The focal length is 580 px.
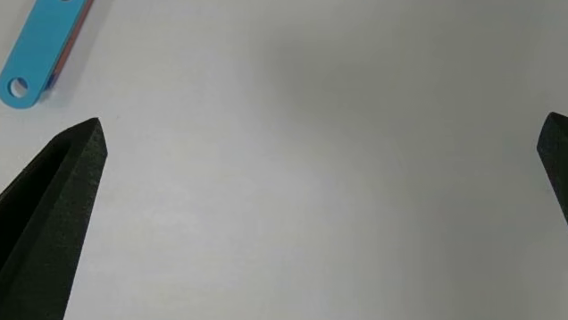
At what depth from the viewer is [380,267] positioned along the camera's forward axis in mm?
290

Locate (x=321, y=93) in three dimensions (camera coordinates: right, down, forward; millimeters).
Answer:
(18, -32, 281)

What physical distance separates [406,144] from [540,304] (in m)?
0.11

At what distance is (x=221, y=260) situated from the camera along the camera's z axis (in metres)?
0.29

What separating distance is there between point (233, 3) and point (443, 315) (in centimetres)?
18.5

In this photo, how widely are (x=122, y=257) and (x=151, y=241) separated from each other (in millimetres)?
17

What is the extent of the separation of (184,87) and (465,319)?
0.596 feet

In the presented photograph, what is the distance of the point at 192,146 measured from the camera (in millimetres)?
284

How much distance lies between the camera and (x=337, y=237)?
0.947ft

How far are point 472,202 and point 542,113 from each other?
2.13 inches

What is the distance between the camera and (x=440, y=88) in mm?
281

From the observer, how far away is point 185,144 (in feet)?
0.93

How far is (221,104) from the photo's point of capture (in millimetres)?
282

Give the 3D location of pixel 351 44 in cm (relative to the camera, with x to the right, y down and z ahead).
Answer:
(3.2, -5.5, 27.8)

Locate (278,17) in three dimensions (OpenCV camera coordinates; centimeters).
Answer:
(-0.3, -6.8, 27.7)

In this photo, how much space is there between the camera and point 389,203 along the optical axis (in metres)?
0.29

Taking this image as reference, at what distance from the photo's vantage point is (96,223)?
0.29 m

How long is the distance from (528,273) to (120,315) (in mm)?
206
